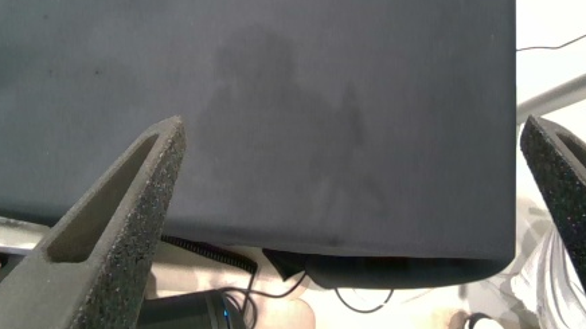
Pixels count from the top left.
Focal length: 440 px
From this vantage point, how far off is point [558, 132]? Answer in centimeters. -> 10.9 centimeters
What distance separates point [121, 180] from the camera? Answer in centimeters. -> 10.0 centimeters
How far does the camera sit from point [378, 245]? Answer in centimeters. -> 36.6 centimeters
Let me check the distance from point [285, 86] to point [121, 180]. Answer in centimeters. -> 28.0 centimeters
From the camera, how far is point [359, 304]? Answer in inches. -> 44.6 inches
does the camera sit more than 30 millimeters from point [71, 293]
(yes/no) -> Yes
